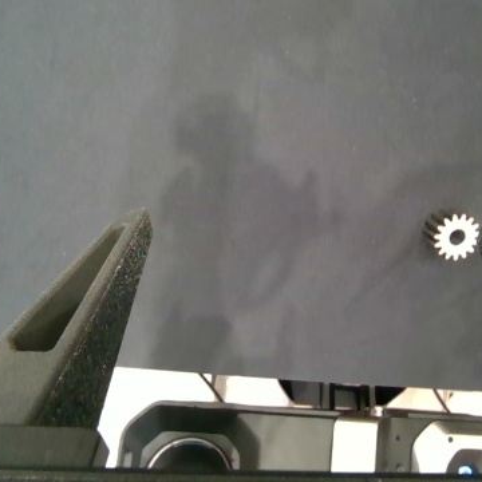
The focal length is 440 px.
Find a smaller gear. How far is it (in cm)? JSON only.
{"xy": [450, 229], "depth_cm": 37.5}
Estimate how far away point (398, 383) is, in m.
0.442
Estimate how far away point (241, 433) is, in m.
0.476
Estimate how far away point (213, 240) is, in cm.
38.1
